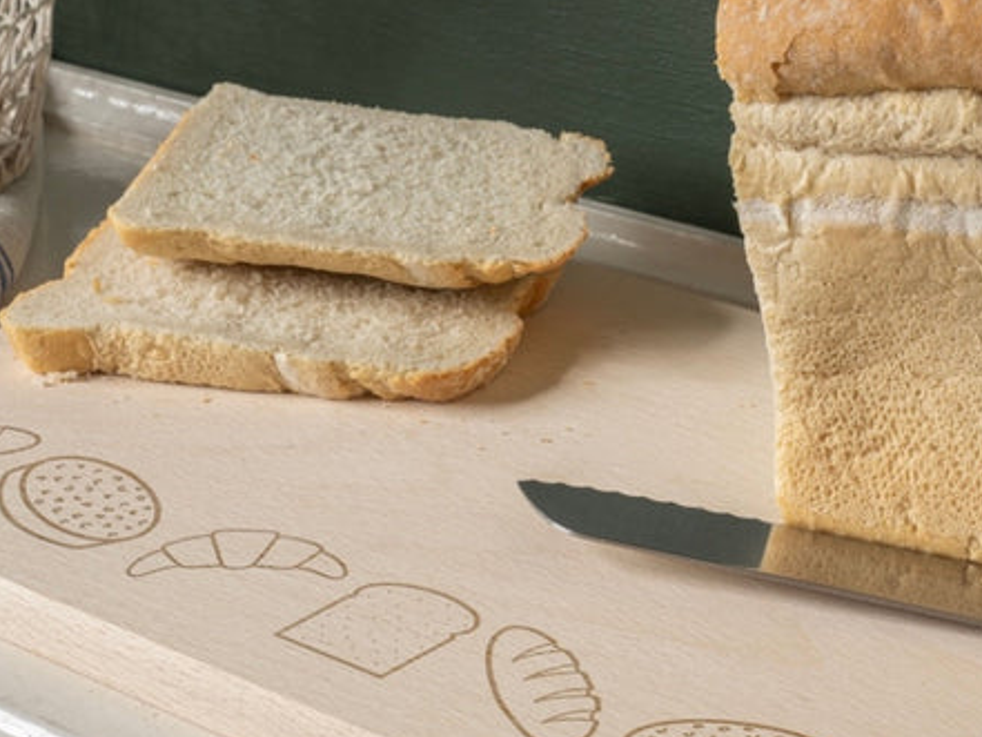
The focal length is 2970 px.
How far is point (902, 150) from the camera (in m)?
0.588
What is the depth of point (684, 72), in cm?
80.0
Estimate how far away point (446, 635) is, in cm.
57.7
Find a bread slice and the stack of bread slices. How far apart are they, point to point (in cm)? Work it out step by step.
Bread slice: pixel (263, 328), depth: about 67.8 cm
Stack of bread slices: pixel (317, 250), depth: about 68.0 cm
Offset in the image plane: about 2.2 cm
Depth offset = 68.0 - 67.8 = 0.2 cm
Straight-line distance = sqrt(offset in the image plane^2 + depth offset^2) = sqrt(2.2^2 + 0.2^2) = 2.2 cm
